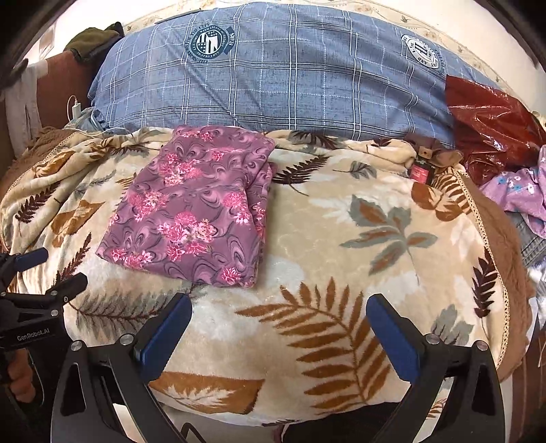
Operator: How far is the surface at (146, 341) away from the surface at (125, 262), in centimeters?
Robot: 18.2 centimeters
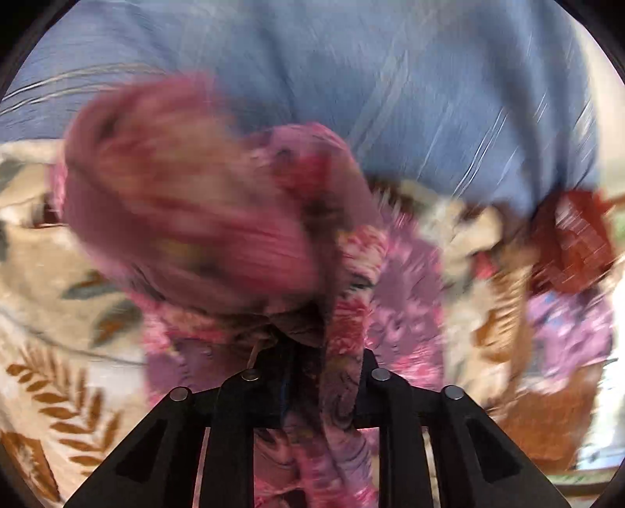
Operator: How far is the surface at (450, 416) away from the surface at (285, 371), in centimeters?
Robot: 5.7 centimeters
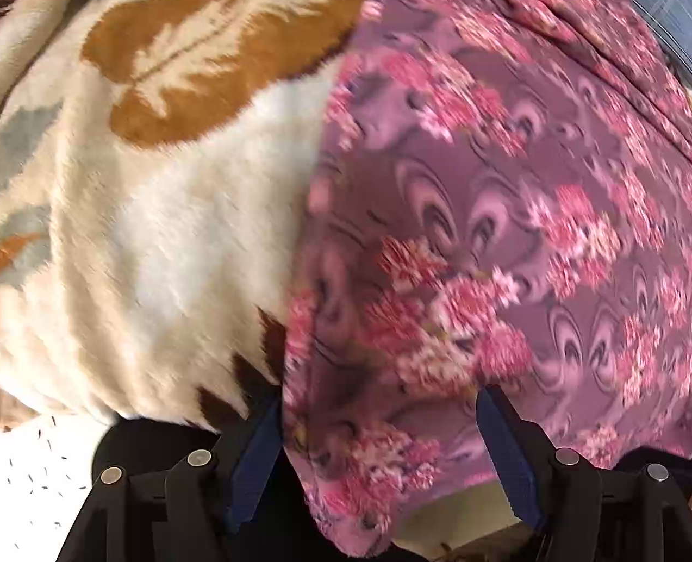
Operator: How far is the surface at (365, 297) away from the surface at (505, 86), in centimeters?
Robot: 11.7 centimeters
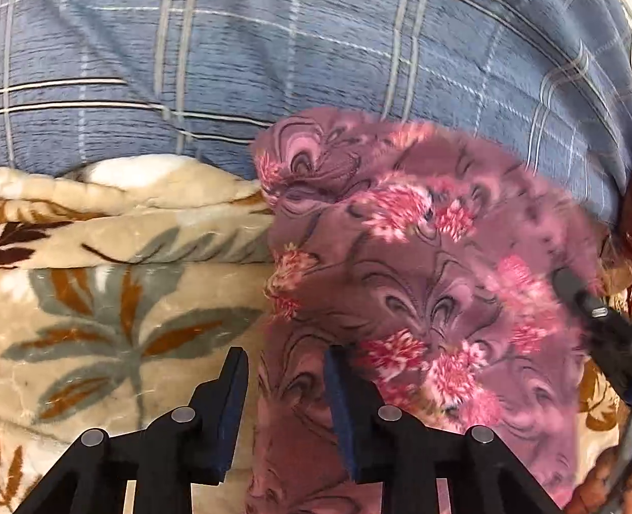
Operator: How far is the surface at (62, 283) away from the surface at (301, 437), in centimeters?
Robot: 14.1 centimeters
